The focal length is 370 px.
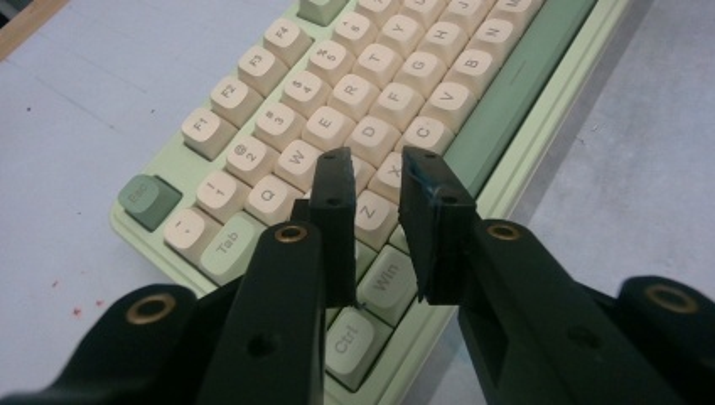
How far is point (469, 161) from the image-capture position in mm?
132

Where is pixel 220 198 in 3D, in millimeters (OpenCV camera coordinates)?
(-53, -2, 142)

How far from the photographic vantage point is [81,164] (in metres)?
0.217

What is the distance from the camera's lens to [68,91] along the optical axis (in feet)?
0.821

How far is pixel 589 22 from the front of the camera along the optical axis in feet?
0.505

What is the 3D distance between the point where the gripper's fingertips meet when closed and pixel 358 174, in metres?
0.031

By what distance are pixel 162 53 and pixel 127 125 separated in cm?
5.9

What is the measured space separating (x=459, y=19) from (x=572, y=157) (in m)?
0.077

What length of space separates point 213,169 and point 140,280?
6.9 centimetres

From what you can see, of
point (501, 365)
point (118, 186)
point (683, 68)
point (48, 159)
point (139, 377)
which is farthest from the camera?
point (48, 159)

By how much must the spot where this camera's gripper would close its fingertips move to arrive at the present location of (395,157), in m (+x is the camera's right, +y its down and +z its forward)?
(0.009, -0.012, 0.030)

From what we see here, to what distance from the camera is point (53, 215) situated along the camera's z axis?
0.672 feet

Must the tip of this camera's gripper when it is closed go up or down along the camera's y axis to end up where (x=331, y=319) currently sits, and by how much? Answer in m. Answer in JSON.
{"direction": "down", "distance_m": 0.044}

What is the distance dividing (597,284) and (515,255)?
0.086 meters

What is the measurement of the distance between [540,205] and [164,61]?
24.2 cm

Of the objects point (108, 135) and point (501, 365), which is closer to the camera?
point (501, 365)

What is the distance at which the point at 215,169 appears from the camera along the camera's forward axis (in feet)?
0.513

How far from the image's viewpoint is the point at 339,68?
6.26 inches

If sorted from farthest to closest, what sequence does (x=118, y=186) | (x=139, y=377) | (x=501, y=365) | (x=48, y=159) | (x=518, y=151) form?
(x=48, y=159)
(x=118, y=186)
(x=518, y=151)
(x=501, y=365)
(x=139, y=377)

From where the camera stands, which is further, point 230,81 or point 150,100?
point 150,100

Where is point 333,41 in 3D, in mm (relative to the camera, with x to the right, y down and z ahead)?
(-11, -74, 168)

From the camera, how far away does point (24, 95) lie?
0.259 m

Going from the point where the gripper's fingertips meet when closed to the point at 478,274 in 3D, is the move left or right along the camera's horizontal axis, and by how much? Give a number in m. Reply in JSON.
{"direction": "right", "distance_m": 0.020}

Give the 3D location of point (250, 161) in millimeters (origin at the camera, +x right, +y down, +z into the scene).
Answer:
(-43, -17, 146)

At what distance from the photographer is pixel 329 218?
0.081 metres

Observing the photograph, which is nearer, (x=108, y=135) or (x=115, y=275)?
(x=115, y=275)

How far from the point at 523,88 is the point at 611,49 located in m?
0.070
